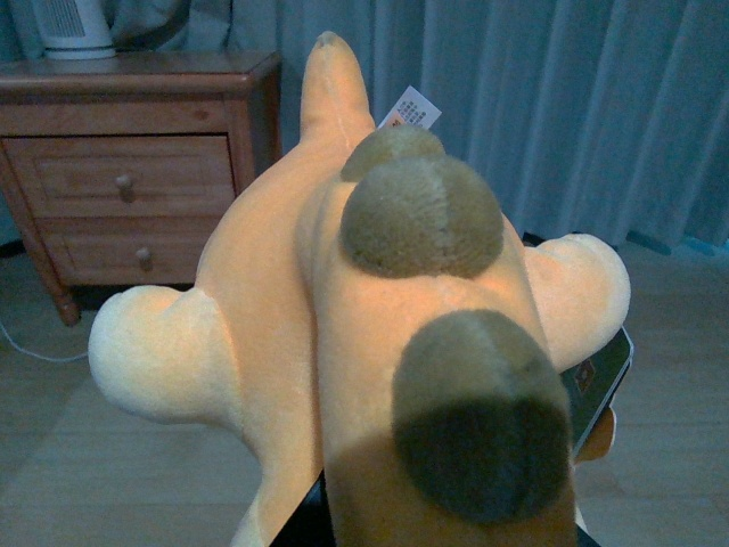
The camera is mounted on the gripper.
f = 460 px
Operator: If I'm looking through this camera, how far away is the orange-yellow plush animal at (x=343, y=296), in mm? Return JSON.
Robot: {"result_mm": 72}
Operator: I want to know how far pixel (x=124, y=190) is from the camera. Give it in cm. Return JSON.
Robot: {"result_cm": 80.2}
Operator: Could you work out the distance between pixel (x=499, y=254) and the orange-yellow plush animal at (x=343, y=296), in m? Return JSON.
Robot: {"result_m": 0.026}
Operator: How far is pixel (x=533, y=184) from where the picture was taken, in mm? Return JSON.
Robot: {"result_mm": 1241}
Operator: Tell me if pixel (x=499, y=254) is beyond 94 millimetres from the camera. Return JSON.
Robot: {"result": false}
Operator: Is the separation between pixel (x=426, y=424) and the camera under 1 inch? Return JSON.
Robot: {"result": false}
